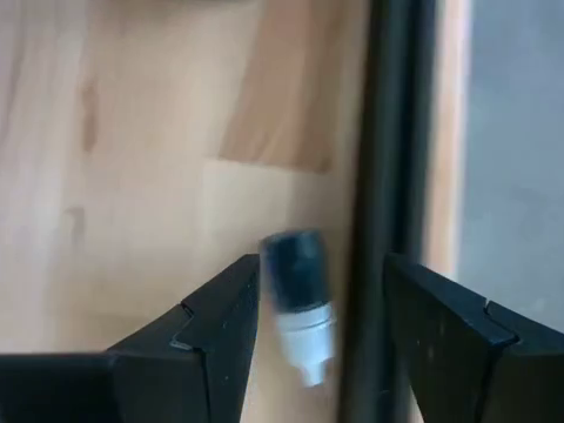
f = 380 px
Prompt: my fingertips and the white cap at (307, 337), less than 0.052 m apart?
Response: Yes

